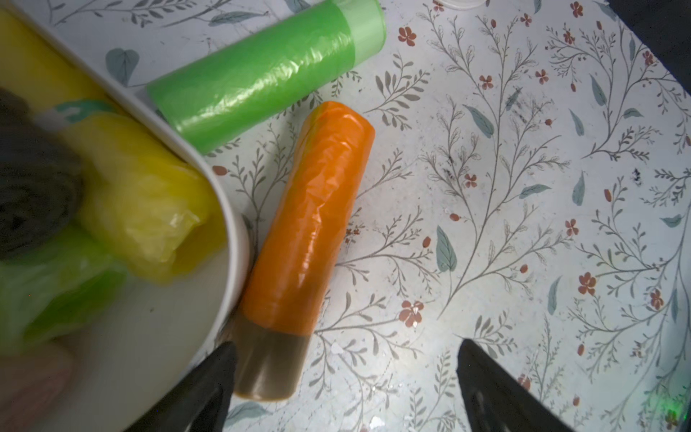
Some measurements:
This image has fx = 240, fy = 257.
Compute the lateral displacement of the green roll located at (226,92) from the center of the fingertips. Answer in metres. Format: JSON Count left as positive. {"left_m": 0.064}
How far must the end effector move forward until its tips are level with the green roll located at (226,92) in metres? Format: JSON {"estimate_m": 0.083}
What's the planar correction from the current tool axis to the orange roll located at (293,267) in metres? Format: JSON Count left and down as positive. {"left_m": 0.025, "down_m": -0.012}
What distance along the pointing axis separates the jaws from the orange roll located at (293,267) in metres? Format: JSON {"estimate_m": 0.034}
